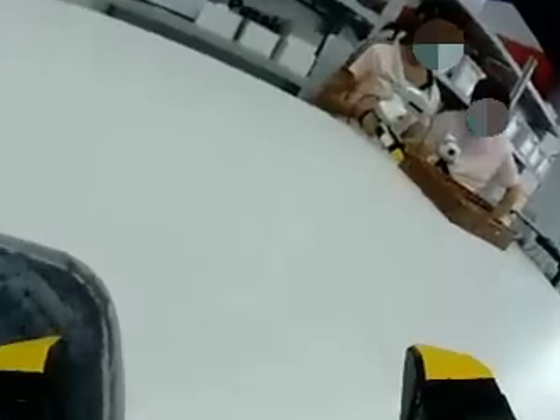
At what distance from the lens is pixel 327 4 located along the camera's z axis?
2356 millimetres

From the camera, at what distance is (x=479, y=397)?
0.08 meters

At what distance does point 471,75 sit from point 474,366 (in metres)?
3.00

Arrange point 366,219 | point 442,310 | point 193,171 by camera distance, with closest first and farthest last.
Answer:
1. point 193,171
2. point 442,310
3. point 366,219

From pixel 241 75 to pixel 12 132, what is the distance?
642 mm

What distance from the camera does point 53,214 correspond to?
0.533 ft

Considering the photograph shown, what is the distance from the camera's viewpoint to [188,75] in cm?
53.9

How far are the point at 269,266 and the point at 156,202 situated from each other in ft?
0.28

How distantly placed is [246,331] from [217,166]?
0.18m

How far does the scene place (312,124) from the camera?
0.72 meters

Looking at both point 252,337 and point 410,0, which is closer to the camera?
point 252,337

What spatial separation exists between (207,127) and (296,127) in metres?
0.26

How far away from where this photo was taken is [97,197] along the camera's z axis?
0.641 feet

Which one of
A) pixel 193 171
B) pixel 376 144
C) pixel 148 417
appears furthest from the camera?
pixel 376 144

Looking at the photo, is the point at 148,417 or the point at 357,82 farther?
the point at 357,82

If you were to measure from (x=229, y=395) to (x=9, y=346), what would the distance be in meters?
0.09

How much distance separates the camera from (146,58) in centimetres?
50.4

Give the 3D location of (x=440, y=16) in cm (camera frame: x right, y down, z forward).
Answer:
(58.7, -64.9, 102.7)

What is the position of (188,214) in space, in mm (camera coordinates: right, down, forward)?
(-61, 3, 237)

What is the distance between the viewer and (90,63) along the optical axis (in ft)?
1.20

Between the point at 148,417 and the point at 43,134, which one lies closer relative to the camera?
the point at 148,417

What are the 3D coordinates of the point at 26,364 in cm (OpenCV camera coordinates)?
(-7.1, 4.7, 7.7)

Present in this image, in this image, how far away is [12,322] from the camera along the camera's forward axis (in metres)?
0.10
